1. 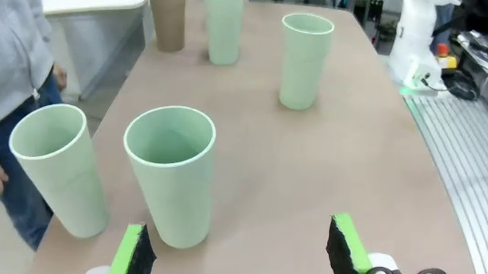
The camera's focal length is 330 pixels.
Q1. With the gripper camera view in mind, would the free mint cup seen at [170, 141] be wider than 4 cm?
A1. Yes.

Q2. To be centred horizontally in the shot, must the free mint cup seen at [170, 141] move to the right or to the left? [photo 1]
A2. right

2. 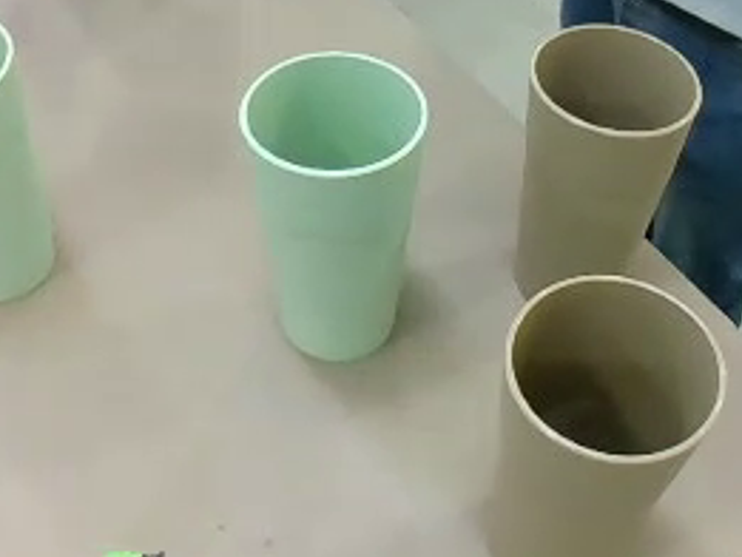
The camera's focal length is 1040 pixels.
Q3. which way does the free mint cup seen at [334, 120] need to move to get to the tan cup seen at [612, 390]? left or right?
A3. right

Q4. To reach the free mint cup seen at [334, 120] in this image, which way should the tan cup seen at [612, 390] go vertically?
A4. up

